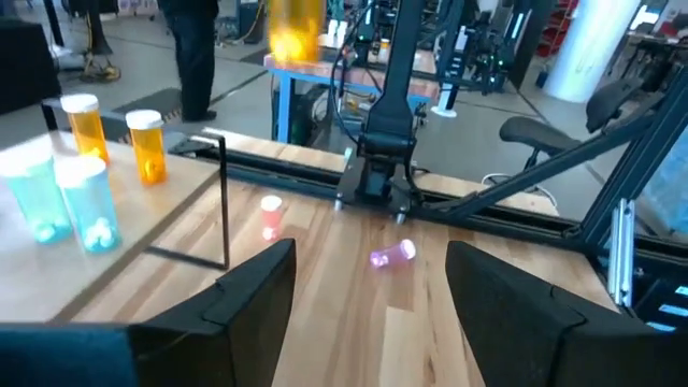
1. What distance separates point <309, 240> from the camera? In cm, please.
51 cm
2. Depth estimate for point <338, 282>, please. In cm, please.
45 cm
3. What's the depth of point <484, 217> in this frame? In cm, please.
59 cm
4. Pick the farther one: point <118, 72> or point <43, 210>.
point <118, 72>
